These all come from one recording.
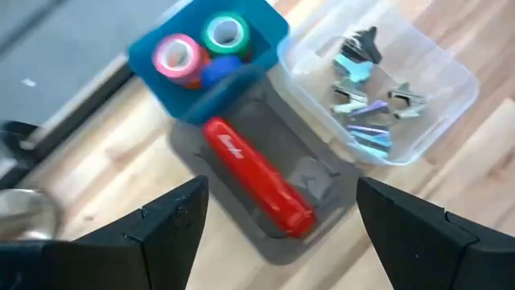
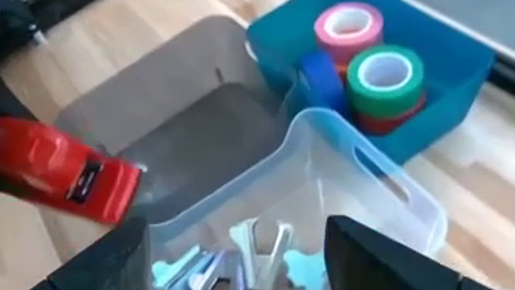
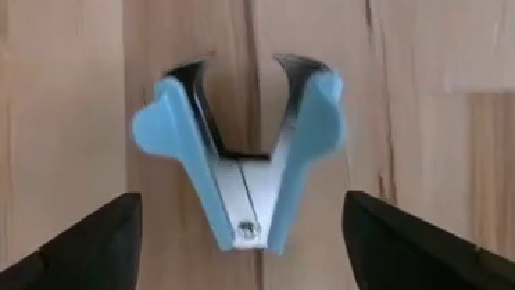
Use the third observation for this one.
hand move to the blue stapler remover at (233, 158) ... Left: 0 centimeters, up: 0 centimeters, forward: 2 centimeters.
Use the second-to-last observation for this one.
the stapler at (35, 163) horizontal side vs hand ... Left.
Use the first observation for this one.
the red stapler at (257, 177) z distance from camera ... 29 centimeters.
